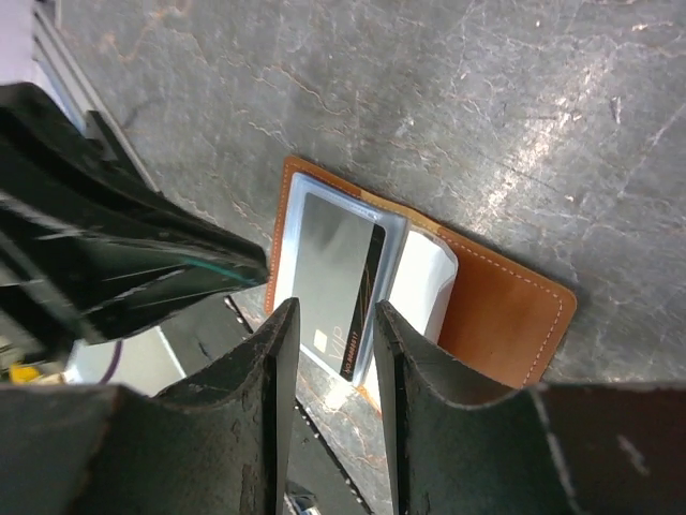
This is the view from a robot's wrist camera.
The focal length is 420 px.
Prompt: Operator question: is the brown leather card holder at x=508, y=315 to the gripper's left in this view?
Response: Nope.

